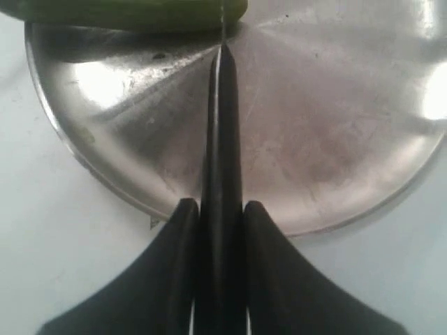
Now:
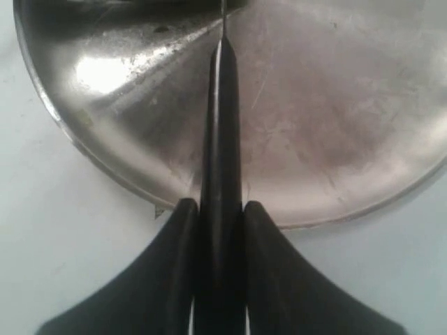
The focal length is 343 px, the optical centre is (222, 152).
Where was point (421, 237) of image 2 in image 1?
[393, 248]
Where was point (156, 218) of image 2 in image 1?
[151, 228]
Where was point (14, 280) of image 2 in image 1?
[17, 286]
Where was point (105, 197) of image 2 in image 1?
[105, 209]
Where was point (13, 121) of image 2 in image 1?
[20, 137]
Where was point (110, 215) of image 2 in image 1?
[108, 226]
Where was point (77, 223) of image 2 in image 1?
[78, 233]
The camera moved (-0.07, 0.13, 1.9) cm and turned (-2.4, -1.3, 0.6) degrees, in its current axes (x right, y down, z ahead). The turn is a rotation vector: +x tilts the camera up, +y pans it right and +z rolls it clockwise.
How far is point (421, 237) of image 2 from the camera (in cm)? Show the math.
In image 1: (393, 248)
Lens distortion: small
Corrected for the turn = (393, 248) rotated by (2.4, 1.3, -0.6) degrees = (402, 232)
Shift in x = 402 - 421 = -19 px
Pixels from centre = 402 - 222 = 180 px
Depth = (focal length * move right - pixels from centre * move ahead) / shift = (343 * (-0.07) - 180 * 1.9) / (-19) = (-24.01 - 342) / (-19) = -366.01 / (-19) = 19.3 cm
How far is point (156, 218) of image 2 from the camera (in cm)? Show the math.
In image 1: (151, 228)
Lens distortion: small
Corrected for the turn = (151, 228) rotated by (2.4, 1.3, -0.6) degrees = (160, 213)
Shift in y = 213 - 218 = -5 px, too small to triangulate
Estimated depth ~ 19.3 cm
